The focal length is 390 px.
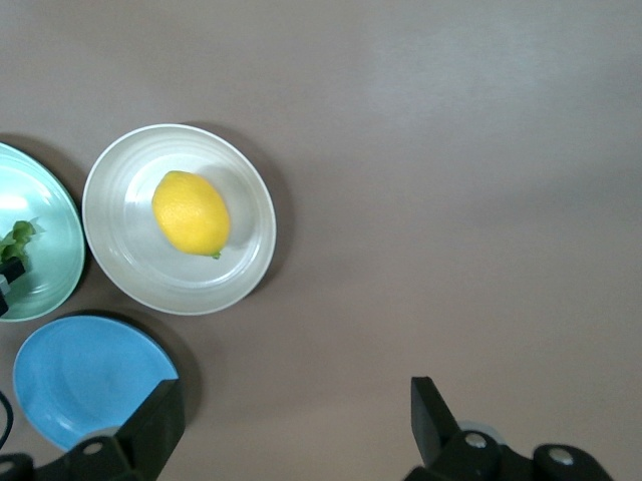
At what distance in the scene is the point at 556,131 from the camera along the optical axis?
375 mm

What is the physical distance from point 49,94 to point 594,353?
644 millimetres

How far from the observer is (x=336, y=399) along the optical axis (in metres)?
0.460

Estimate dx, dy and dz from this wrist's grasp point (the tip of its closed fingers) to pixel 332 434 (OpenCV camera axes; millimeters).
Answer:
(22, 176, 309)

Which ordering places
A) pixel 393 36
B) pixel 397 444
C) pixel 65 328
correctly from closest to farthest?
pixel 393 36, pixel 65 328, pixel 397 444

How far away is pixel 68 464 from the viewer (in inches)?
3.85

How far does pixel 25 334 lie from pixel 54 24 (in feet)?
1.144

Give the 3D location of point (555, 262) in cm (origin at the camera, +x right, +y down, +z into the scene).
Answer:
(24.4, 2.1, 40.6)

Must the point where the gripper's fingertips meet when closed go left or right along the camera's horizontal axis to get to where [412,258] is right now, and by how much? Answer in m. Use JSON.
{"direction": "right", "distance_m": 0.106}

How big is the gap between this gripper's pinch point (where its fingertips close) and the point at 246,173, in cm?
26.4

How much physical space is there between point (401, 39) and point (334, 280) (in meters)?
0.248

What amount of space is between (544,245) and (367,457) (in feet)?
1.068

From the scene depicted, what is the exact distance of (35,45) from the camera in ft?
1.253

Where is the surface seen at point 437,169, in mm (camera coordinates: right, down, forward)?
(115, -73, 390)

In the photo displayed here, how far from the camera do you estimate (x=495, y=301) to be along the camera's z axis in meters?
0.419

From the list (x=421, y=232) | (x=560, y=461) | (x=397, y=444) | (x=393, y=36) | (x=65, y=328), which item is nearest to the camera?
(x=560, y=461)

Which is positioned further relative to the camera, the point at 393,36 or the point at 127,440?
the point at 393,36

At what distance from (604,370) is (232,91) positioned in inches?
19.79

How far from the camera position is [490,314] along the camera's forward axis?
0.423 metres

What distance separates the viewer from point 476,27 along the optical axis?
0.356m

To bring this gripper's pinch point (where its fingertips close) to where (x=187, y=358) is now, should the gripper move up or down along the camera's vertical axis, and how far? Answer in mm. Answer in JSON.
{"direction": "down", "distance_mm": 78}

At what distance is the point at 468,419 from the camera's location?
0.455 metres

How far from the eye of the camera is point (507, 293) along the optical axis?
417 mm

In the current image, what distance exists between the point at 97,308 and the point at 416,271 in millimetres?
369

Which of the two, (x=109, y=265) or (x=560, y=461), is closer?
(x=560, y=461)

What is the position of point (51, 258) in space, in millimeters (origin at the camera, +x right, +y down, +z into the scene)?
(-302, 18, 427)

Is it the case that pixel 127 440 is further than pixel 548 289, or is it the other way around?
pixel 548 289
